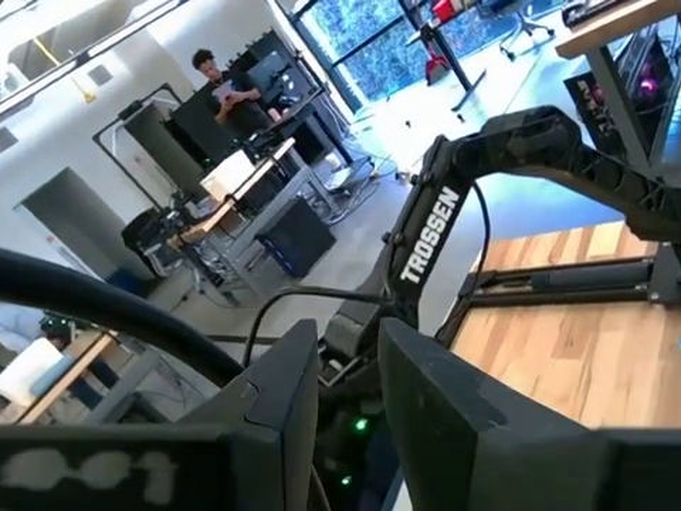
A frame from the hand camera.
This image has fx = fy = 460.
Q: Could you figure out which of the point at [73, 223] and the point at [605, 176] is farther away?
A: The point at [73, 223].
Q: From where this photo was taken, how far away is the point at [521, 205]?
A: 2.767 m.
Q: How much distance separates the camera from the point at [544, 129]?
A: 0.426 m.
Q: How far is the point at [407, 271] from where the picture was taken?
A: 0.418 m.
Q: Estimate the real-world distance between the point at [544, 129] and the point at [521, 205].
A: 2.505 m.
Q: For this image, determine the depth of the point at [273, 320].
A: 3.409 m.
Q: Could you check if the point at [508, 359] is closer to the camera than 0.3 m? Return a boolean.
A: False
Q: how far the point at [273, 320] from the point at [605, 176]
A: 3.083 m.
